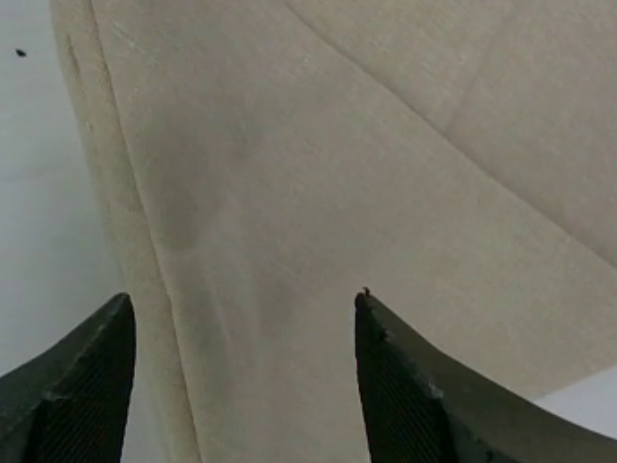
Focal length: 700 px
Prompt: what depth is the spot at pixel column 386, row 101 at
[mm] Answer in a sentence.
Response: I'd say 214 mm.

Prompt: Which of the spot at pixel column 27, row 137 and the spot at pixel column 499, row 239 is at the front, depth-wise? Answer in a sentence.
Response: It's the spot at pixel column 27, row 137.

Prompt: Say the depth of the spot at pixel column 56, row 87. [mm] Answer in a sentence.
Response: I'd estimate 174 mm.

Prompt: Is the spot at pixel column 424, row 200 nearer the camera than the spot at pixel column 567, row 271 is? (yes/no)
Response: Yes.

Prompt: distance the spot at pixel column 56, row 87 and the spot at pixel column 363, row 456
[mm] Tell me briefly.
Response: Looks like 162 mm.

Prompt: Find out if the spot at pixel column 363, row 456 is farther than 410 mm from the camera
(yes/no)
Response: No.

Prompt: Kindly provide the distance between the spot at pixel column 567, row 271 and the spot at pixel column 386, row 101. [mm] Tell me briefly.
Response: Roughly 107 mm in a straight line.

